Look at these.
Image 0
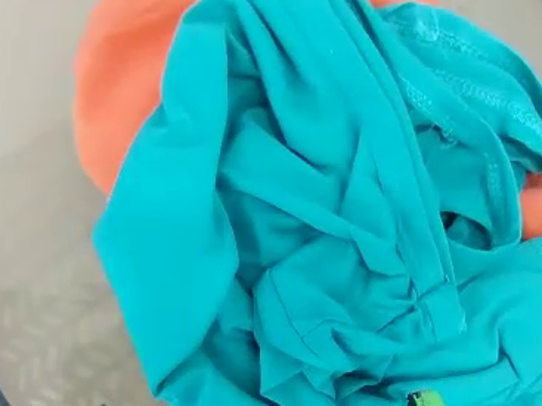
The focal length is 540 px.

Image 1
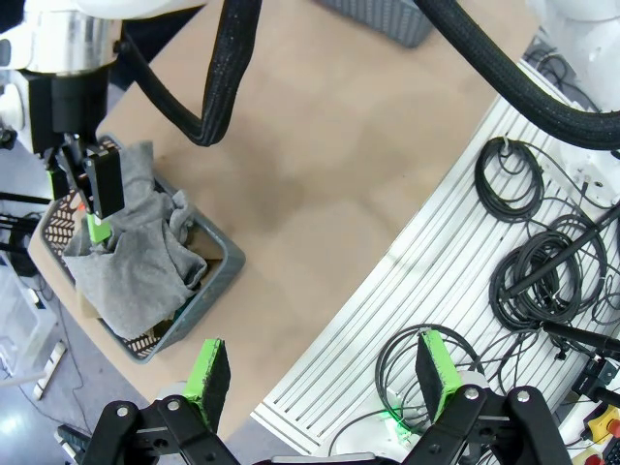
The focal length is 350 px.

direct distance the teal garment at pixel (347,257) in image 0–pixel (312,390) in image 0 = 2.1 inches.
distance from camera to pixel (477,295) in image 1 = 25.8 inches.
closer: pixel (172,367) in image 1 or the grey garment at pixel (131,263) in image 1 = The grey garment at pixel (131,263) in image 1.
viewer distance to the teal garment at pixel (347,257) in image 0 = 7.2 inches.
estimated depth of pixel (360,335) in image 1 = 26.3 inches.
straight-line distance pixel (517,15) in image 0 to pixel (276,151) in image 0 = 9.1 inches.
